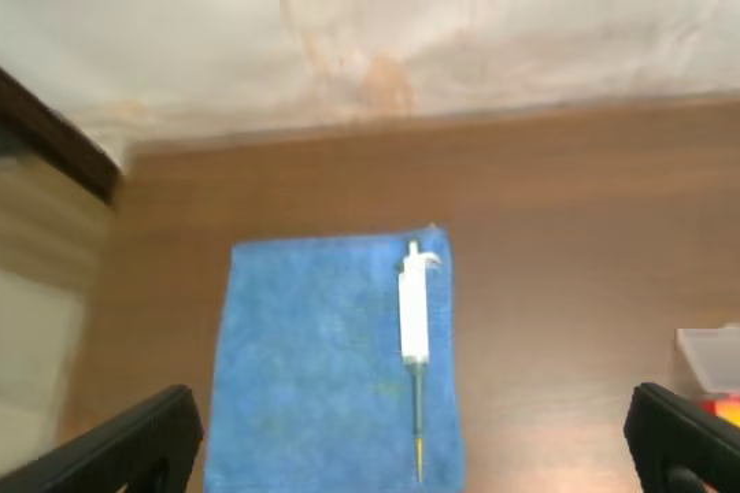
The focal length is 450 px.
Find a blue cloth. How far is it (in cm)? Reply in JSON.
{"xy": [303, 356], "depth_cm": 52.7}
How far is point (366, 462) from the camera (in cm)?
47.8
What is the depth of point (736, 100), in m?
0.598
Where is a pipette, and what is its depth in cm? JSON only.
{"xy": [414, 343], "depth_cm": 50.1}
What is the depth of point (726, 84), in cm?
59.7
